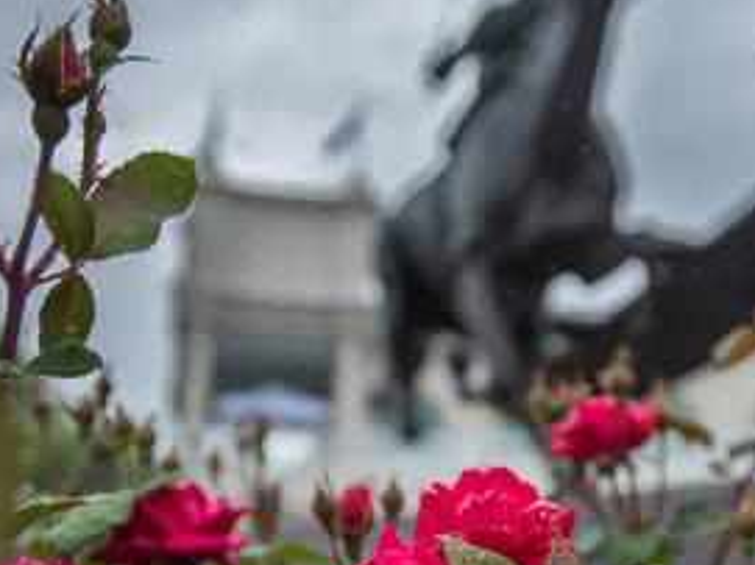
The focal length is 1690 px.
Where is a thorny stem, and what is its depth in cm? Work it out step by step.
Pixel: (23, 257)
Opposite edges: (4, 357), (45, 146)
Size in the image = sqrt((45 - 4)^2 + (357 - 146)^2) = 215 px
Real size ≈ 7.0 cm
Depth = focal length * real size / size in the image = 1690 * 7.0 / 215 = 55.0 cm
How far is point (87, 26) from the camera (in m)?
0.548
